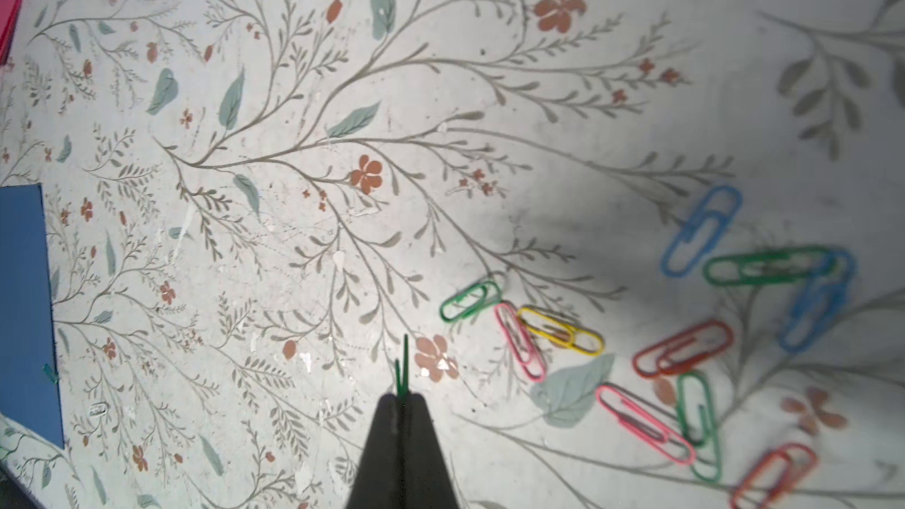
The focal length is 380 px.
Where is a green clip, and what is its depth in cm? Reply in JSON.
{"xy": [480, 294], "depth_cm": 14.1}
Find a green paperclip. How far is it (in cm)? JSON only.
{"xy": [763, 275], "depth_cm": 10.3}
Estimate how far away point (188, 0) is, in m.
0.207
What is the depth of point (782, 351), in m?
0.102
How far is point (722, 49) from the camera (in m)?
0.104
